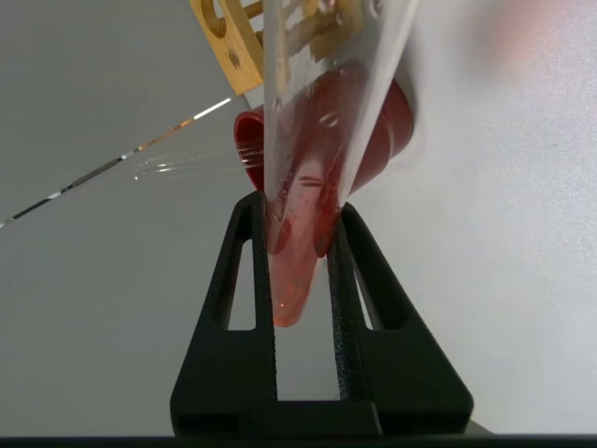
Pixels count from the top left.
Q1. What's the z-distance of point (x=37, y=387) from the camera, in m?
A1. 0.380 m

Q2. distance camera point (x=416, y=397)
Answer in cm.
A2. 7.0 cm

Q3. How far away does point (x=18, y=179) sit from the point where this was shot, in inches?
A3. 13.7 in

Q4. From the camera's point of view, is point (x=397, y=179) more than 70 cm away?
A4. no

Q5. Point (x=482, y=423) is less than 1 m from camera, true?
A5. yes

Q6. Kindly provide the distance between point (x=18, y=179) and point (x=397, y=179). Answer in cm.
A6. 33.6 cm

